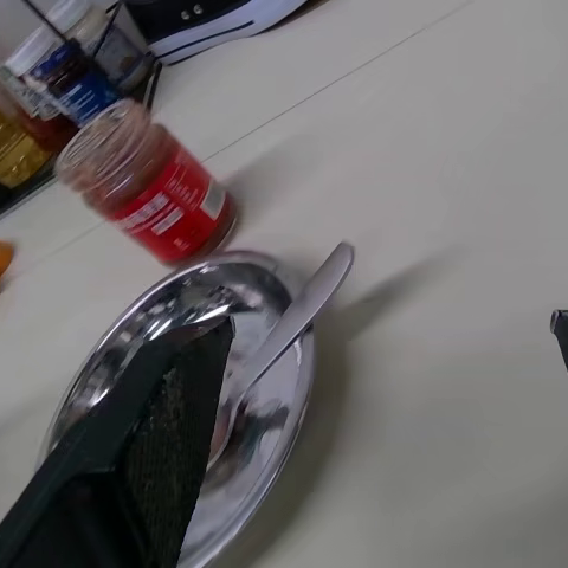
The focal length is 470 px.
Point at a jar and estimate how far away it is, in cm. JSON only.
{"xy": [123, 162], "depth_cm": 23.1}
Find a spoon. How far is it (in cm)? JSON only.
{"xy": [326, 281], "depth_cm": 17.2}
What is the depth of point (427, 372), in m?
0.160
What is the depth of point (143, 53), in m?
0.553
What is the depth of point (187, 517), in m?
0.076
